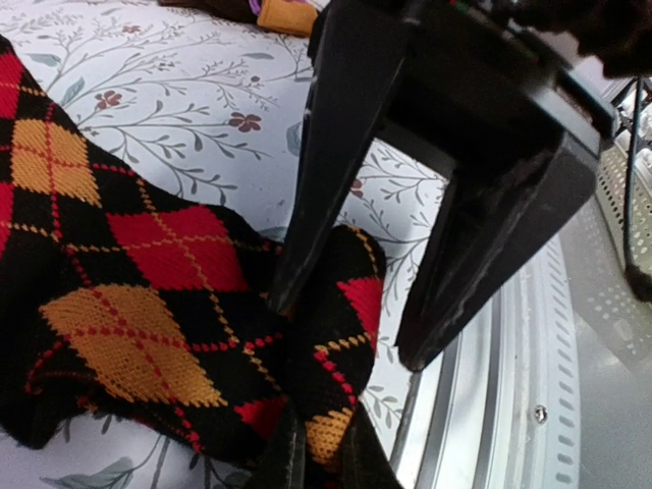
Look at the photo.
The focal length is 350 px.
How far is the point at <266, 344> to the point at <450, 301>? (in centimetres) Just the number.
5.6
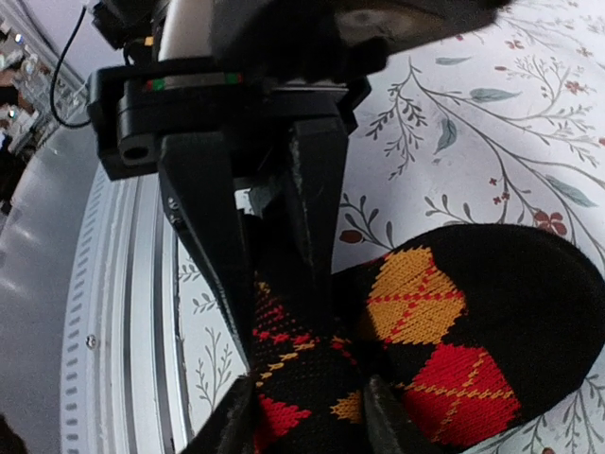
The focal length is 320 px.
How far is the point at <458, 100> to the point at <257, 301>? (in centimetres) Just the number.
15.8
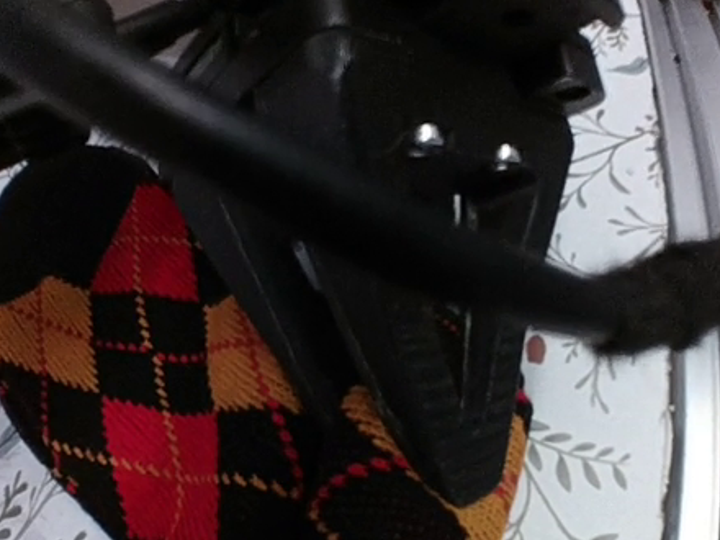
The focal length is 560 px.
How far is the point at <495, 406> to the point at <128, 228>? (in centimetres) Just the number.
11.4
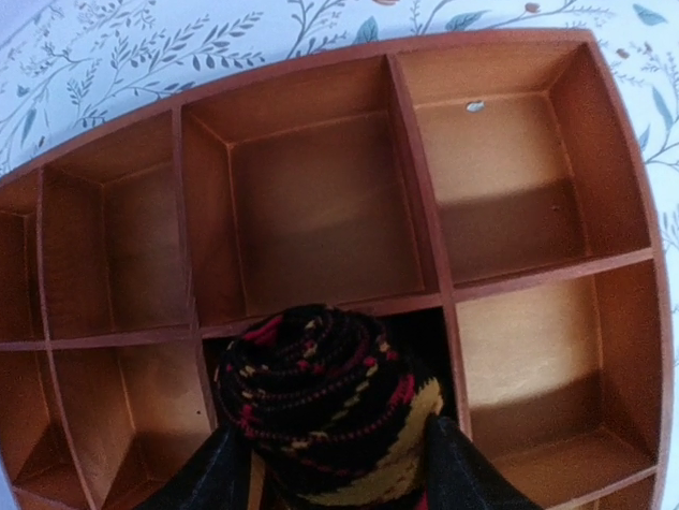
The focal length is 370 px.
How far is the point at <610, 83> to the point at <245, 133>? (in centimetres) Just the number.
15.9
